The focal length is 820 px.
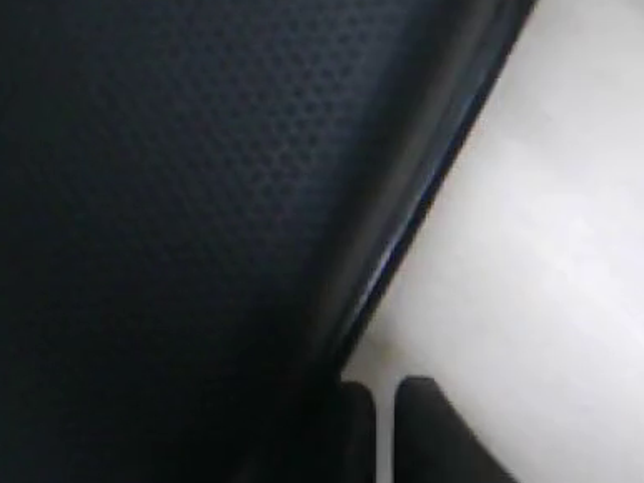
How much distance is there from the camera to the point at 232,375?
4.38 inches

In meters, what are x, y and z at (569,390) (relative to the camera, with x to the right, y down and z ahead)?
(0.044, 0.026, 0.144)

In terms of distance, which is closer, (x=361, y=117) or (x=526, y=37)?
(x=361, y=117)

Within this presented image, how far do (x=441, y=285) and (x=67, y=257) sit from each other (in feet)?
0.216

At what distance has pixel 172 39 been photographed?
4.32 inches

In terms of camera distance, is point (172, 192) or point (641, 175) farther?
point (641, 175)

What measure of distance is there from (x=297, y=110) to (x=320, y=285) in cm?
2.3

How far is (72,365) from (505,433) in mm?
75

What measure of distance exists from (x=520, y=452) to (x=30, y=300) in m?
0.085

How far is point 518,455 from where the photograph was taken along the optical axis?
0.144 meters

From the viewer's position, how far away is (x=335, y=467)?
0.088 m

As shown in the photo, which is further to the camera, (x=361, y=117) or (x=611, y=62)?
(x=611, y=62)

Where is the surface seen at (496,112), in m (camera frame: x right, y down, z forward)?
(0.032, -0.023, 0.148)

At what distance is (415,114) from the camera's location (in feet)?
0.343

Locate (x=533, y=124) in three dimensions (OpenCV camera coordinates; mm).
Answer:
(38, -21, 147)

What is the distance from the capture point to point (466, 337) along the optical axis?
0.147m

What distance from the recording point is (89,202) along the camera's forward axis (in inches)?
4.50

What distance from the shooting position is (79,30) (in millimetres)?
113

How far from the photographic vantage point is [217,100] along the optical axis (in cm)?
10.8

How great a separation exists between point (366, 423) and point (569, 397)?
0.059 m

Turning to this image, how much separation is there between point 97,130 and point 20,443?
0.047 meters
